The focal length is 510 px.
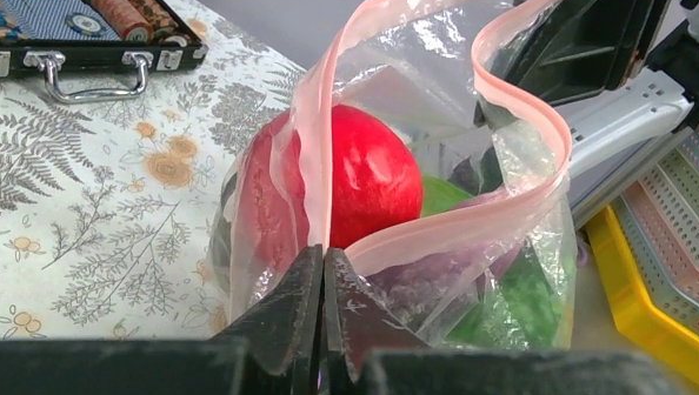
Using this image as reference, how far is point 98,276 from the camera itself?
35.5 centimetres

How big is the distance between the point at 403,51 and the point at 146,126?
36.5 centimetres

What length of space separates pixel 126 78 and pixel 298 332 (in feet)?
1.725

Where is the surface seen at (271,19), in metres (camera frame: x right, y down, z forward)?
(-0.125, -0.282, 0.795)

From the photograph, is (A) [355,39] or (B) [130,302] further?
(B) [130,302]

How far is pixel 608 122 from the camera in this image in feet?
1.674

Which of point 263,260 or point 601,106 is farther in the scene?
point 601,106

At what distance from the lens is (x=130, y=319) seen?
346mm

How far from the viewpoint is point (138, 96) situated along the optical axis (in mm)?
521

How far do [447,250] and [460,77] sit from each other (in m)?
0.085

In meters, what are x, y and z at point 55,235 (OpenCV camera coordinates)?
(-0.215, 0.028, 0.359)

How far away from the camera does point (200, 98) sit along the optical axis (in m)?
0.582

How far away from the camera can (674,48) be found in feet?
1.747

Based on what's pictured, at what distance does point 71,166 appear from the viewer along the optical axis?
0.412 metres

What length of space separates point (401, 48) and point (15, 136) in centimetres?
35.3

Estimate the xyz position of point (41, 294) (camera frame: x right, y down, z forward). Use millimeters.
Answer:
(-203, 64, 324)

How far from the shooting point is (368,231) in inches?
7.13

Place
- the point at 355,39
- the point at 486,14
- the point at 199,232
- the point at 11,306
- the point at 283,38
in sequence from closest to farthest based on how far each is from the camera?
the point at 355,39 → the point at 486,14 → the point at 11,306 → the point at 199,232 → the point at 283,38

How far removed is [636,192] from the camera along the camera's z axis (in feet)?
2.735

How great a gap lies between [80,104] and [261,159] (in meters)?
0.368

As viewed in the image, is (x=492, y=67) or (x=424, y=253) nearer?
(x=424, y=253)

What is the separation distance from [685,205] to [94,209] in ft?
2.479

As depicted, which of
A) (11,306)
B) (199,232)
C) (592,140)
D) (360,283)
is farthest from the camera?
(592,140)
